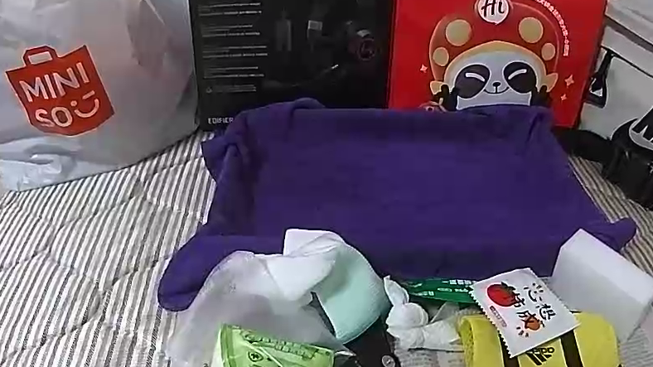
Give the pixel coordinates of a black headset box.
x=290, y=21
Point to the small white tomato packet.
x=521, y=306
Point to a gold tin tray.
Can't see any gold tin tray.
